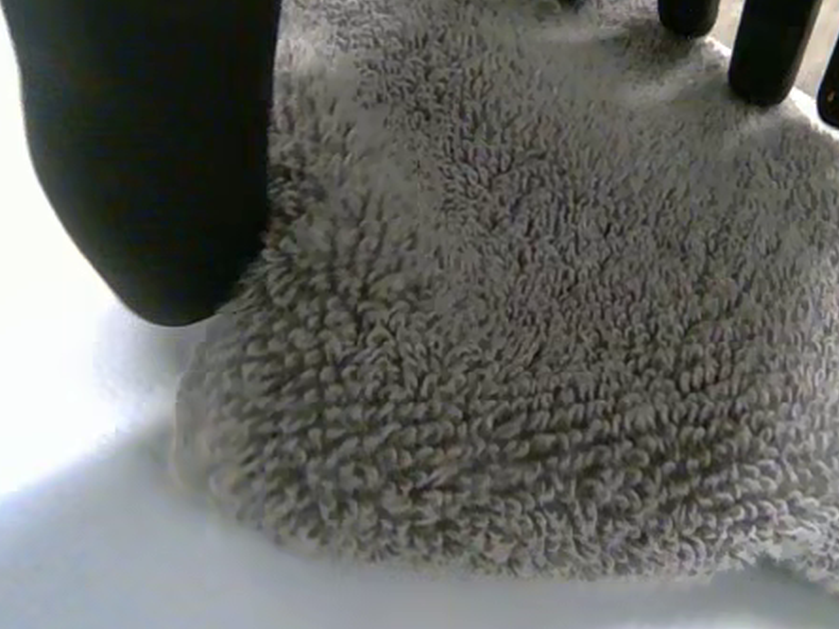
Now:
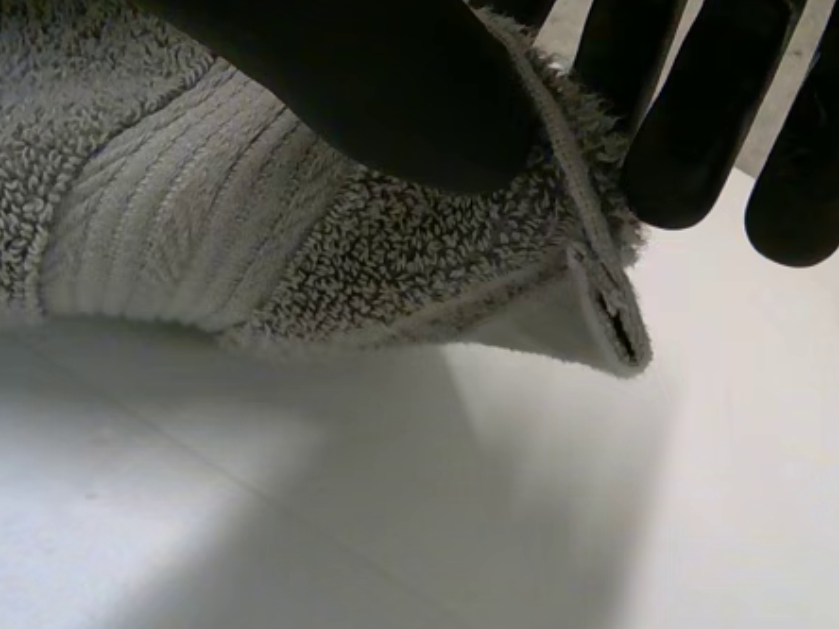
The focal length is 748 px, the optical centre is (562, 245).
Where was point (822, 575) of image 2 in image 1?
out of view
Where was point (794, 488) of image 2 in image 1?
out of view
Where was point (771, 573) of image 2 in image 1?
out of view
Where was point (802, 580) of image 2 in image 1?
out of view
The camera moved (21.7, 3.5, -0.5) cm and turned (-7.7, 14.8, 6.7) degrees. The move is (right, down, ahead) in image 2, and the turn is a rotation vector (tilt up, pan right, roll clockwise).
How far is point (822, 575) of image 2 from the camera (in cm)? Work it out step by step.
Match in image 1: out of view, so can't triangulate
Depth by eye ≈ 25.1 cm
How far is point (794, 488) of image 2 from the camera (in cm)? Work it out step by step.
Match in image 1: out of view, so can't triangulate
Depth by eye ≈ 28.2 cm
